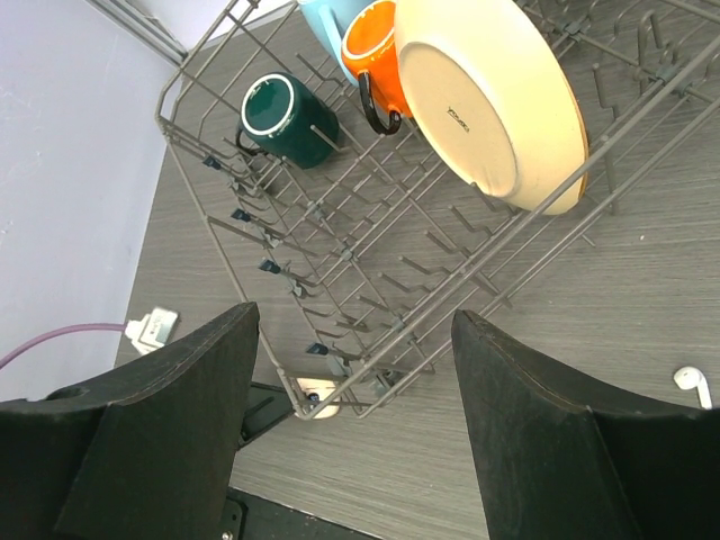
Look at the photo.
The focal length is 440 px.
> Please report the distance between the lens and the point at [423, 521]. I need it in centimeters. Number only.
40
> camera to the point at [336, 45] distance pls
I need it in centimeters. Number only.
46
> Is the point at [100, 93] less than 150 cm out from the lens? Write 1 for yes and 0 for no.
1
> How much distance lies between the point at [534, 90] and the point at [336, 45], point to point in centimeters? Number only.
29
> Of the point at [237, 404] and the point at [132, 393], which one is farther from the camera?
point at [237, 404]
> Check whether the distance from the camera to the point at [158, 287] is below 88 cm. Write 1 for yes and 0 for no.
1
